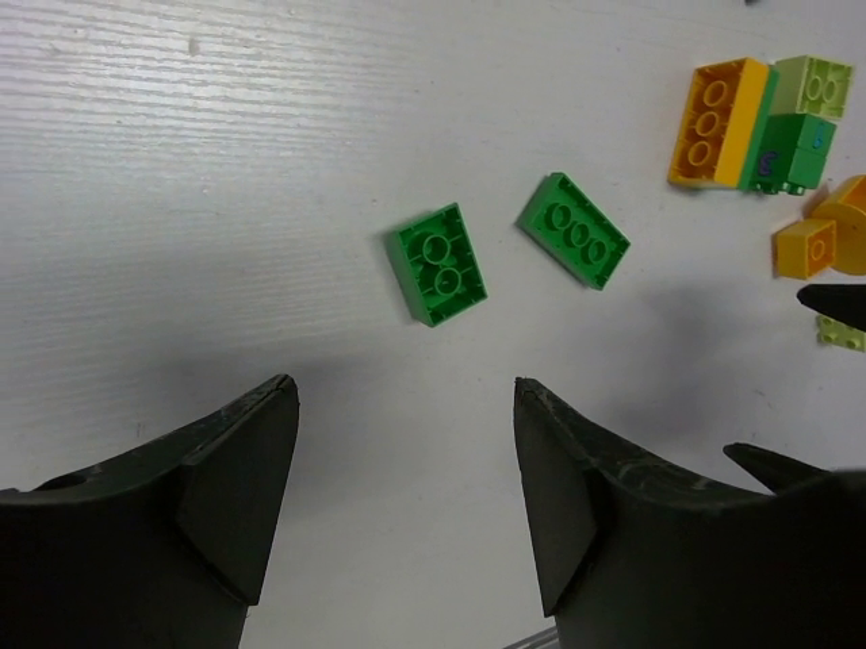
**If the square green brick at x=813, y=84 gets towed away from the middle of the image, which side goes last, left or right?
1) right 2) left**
2) left

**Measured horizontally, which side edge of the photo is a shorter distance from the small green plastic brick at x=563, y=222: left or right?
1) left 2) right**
2) right

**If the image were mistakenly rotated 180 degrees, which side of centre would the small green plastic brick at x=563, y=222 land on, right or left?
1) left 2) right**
1) left

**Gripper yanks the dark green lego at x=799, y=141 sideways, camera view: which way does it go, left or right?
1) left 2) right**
1) left

